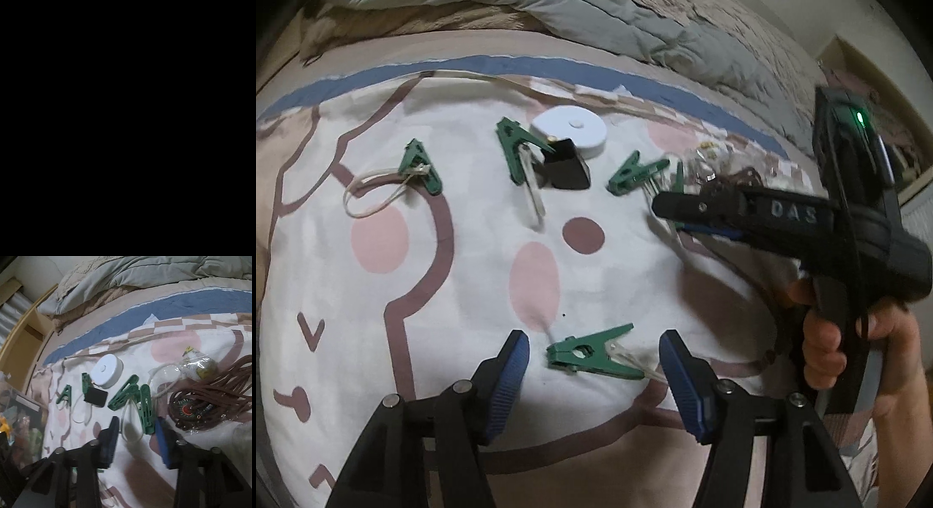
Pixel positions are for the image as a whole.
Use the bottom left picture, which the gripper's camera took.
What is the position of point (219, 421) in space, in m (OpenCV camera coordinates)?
(0.082, 0.034, 0.077)

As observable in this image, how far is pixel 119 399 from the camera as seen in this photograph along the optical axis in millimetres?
142

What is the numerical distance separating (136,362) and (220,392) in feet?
0.354

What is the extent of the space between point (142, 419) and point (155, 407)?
2.1 cm

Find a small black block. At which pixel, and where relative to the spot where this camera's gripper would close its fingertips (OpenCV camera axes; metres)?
(96, 398), offset (-0.056, -0.021, 0.039)

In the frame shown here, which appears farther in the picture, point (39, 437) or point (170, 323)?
point (39, 437)

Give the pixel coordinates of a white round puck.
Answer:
[106, 370]

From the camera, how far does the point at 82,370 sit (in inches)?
8.81

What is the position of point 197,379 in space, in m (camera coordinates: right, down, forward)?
(0.058, -0.003, 0.084)

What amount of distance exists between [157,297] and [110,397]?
0.855 feet

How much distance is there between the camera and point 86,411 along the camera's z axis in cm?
18.5

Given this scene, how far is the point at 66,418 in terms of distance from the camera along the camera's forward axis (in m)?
0.217

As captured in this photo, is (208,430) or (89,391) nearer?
(208,430)

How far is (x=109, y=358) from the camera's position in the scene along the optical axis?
17.5 centimetres

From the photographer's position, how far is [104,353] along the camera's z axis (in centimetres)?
18.9

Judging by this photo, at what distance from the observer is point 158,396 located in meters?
0.125

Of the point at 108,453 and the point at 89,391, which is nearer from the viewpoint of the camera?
the point at 108,453

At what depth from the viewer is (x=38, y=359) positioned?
641 mm

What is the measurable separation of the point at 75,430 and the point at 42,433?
0.201 metres
